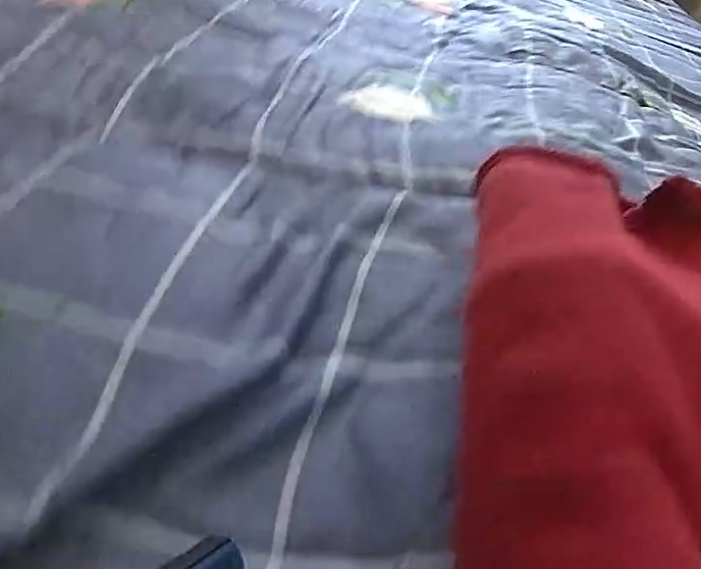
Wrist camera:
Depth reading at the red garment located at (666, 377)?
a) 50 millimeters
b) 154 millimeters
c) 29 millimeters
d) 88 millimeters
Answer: b) 154 millimeters
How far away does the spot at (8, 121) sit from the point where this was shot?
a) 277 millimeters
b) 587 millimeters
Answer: a) 277 millimeters
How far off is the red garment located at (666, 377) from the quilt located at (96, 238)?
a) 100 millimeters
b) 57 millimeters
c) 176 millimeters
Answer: c) 176 millimeters
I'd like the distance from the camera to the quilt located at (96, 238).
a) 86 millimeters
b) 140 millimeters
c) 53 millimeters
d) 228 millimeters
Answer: d) 228 millimeters
